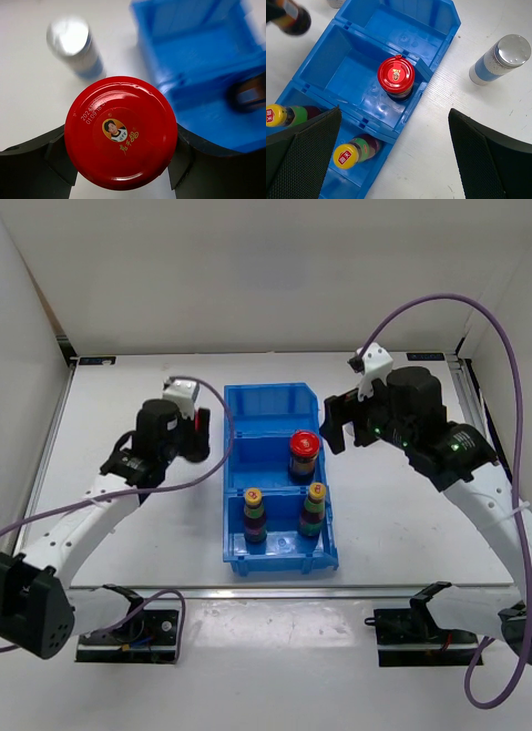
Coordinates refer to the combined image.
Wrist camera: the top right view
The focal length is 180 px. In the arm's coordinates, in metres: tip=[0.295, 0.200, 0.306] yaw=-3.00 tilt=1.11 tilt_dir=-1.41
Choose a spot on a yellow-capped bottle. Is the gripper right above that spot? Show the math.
Yellow-capped bottle: pixel (273, 115)
Where the gripper would land: (405, 123)
Error right in the image ~ -0.183 m
Error up in the image ~ 0.006 m
Image right, in the arm's axes = (cos(yaw), sin(yaw)) = (cos(-3.00), sin(-3.00)) = (-0.990, -0.141)
Image up, in the arm's axes = (-sin(yaw), cos(yaw)) = (0.141, -0.990)
Move = error right * image right + error up * image up = -0.183 * (-0.990, -0.141) + 0.006 * (0.141, -0.990) = (0.182, 0.020) m
New position = tip + move = (0.295, 0.200) + (0.182, 0.020) = (0.477, 0.220) m
Distance to move = sqrt(0.182**2 + 0.020**2) = 0.183 m
Lined up (within 0.02 m)? 0.183 >= 0.02, so no
